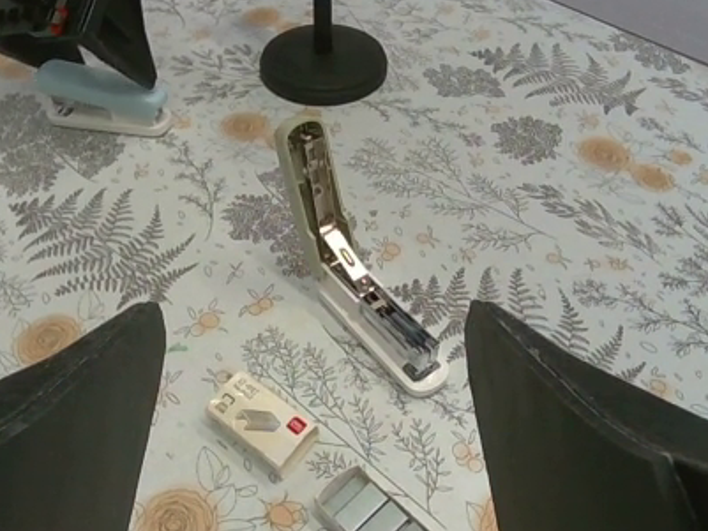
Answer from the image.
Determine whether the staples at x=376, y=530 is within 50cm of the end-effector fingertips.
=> yes
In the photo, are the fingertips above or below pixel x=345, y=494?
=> above
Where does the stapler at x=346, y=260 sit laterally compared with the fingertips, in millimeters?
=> right by 17mm
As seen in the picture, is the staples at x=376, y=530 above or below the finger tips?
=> below
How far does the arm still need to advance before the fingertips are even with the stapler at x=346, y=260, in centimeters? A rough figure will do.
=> 17cm
